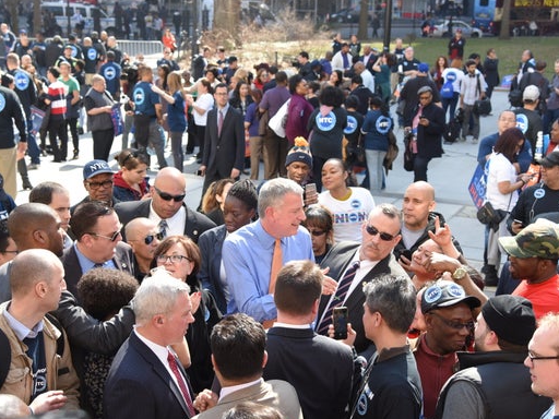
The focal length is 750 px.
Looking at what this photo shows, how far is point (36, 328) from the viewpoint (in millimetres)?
3756

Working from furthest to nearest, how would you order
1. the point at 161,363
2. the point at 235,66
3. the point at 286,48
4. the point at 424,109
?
1. the point at 286,48
2. the point at 235,66
3. the point at 424,109
4. the point at 161,363

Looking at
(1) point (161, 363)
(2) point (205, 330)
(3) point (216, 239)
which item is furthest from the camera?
(3) point (216, 239)

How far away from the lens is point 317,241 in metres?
6.18

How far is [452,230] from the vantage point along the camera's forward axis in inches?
419

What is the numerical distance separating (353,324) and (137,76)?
12.6 meters

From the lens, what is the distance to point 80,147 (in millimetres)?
16076

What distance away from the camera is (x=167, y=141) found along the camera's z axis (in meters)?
17.4

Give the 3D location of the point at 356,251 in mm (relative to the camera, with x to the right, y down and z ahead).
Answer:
(553, 302, 5384)

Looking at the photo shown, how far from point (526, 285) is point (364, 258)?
3.56ft

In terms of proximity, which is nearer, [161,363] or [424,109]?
[161,363]

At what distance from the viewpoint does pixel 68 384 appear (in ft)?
13.0

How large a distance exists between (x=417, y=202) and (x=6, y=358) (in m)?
3.50

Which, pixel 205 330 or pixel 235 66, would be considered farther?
pixel 235 66

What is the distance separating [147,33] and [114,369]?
39934 millimetres

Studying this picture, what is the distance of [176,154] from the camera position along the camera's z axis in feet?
44.8

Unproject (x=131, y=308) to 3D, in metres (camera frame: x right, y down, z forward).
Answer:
(-0.78, 0.52, 3.96)

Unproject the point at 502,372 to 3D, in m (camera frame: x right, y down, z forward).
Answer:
(0.98, 0.72, 3.28)

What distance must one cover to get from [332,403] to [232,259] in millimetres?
1523

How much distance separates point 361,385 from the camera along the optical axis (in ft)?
12.2

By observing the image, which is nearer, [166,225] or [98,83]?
[166,225]

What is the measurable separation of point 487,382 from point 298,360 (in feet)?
3.10

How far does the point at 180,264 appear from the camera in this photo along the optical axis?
4.65m
